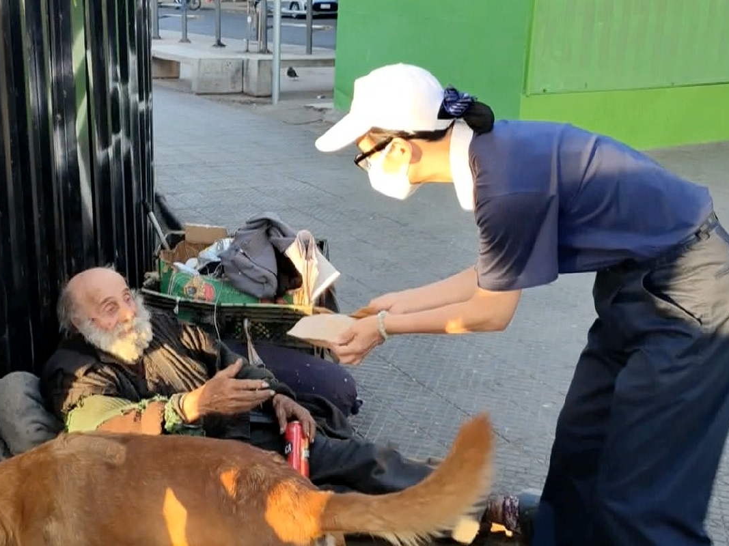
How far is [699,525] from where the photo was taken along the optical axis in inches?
102

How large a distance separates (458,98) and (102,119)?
244 cm

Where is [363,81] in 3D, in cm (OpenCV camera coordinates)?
(0, -53, 256)

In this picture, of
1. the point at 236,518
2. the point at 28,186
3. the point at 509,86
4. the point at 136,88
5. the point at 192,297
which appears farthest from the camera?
the point at 509,86

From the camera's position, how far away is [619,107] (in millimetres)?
9959

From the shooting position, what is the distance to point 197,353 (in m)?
3.57

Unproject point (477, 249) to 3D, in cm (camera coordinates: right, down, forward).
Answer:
(83, -17, 676)

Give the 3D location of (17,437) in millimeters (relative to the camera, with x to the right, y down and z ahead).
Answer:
(-1170, 554, 3121)

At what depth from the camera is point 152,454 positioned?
2465mm

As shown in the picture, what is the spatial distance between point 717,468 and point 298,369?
74.1 inches

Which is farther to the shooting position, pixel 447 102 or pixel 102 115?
pixel 102 115

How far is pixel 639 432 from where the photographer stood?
8.43 feet

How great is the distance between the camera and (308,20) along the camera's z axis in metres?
15.4

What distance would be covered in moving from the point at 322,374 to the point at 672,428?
1.78 metres

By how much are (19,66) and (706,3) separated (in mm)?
8840

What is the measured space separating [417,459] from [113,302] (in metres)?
1.30

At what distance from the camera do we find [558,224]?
100 inches

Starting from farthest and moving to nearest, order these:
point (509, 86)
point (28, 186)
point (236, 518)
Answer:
point (509, 86) → point (28, 186) → point (236, 518)

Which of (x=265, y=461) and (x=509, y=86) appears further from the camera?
(x=509, y=86)

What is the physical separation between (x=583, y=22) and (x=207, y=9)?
26672mm

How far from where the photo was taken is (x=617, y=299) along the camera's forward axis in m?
2.65

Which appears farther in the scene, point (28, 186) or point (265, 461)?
point (28, 186)

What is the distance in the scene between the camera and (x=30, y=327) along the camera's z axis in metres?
3.54
